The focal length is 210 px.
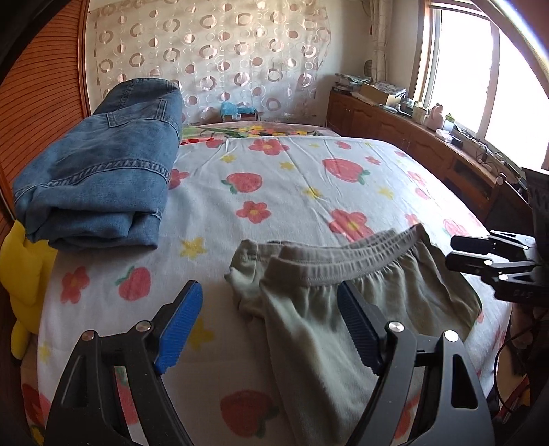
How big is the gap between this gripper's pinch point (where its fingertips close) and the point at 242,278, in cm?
2.4

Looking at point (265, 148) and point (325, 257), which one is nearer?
point (325, 257)

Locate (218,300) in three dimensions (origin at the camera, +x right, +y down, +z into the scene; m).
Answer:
(-0.038, 0.052, 0.152)

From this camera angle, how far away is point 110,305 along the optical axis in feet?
0.437

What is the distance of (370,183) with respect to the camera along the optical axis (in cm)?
29.6

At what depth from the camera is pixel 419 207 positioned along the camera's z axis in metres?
0.270

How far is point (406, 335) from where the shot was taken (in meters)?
0.062

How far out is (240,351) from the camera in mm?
126

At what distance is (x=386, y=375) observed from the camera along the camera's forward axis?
0.152 feet

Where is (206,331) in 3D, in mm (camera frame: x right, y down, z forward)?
(-44, 70, 133)

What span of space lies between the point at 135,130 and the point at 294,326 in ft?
0.741

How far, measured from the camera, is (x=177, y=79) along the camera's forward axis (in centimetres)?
140.6

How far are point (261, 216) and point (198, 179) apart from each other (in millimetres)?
108

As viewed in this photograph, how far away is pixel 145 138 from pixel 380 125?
180.4 cm

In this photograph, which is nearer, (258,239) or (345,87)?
(258,239)

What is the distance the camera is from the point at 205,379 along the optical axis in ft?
0.357

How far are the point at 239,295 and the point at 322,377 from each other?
77 mm

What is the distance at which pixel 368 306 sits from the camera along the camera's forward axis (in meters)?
0.085

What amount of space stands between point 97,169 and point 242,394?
209 mm

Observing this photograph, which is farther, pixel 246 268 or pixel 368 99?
pixel 368 99

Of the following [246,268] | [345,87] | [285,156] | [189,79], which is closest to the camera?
[246,268]

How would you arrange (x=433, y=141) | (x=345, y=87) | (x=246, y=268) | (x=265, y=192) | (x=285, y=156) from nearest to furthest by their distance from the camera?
(x=246, y=268)
(x=265, y=192)
(x=285, y=156)
(x=433, y=141)
(x=345, y=87)

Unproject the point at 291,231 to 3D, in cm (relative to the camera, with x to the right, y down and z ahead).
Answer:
(2.2, 0.0, 20.9)

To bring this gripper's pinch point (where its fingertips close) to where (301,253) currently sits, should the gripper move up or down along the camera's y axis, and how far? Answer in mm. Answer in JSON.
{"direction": "up", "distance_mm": 21}

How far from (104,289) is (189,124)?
2.046m

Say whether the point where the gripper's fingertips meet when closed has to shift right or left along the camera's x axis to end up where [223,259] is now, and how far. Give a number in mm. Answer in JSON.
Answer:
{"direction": "left", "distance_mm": 39}

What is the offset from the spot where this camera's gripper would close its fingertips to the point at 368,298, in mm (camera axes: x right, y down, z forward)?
(74, 15, 10)
